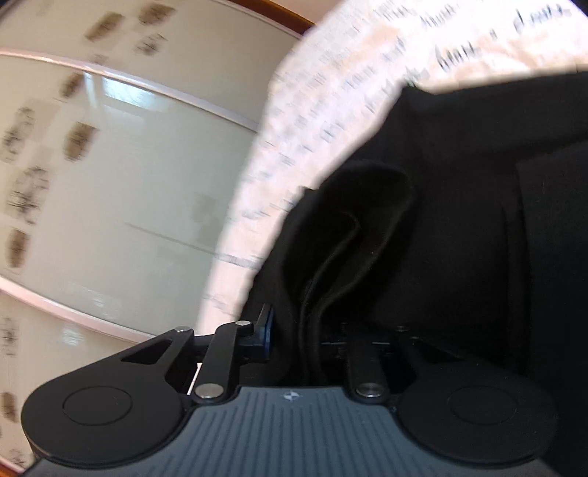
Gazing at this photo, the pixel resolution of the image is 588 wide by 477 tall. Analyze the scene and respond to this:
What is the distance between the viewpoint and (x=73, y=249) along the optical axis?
604 millimetres

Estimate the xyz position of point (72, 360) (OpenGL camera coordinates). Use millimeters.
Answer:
(-747, -362, -642)

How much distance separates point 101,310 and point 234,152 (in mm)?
666

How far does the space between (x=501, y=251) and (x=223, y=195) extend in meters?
0.853

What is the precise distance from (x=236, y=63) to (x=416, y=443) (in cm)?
131.0

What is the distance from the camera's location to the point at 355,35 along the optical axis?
289 mm

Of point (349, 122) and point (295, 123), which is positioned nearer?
point (349, 122)

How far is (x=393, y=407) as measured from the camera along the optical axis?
5.2 cm

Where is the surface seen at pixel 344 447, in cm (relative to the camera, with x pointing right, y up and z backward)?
(0.9, -3.7, -4.2)

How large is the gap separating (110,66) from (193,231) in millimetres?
781

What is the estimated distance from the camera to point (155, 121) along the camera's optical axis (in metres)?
0.767

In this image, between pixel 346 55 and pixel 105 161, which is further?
pixel 105 161

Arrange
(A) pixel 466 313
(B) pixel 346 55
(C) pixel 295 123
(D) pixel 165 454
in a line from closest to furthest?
(D) pixel 165 454, (A) pixel 466 313, (B) pixel 346 55, (C) pixel 295 123

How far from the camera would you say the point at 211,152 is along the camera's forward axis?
85.2 centimetres

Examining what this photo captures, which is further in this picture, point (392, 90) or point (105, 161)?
point (105, 161)

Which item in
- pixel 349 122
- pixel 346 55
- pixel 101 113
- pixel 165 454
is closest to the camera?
pixel 165 454

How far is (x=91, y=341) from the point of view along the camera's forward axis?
655mm

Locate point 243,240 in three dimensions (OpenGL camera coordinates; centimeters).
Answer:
(-7.6, 1.6, -39.4)

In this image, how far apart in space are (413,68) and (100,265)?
81.8cm

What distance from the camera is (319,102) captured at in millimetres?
315

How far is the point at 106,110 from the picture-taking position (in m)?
0.691

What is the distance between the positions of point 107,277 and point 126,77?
0.736 m

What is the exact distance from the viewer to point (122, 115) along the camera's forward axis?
2.343 feet
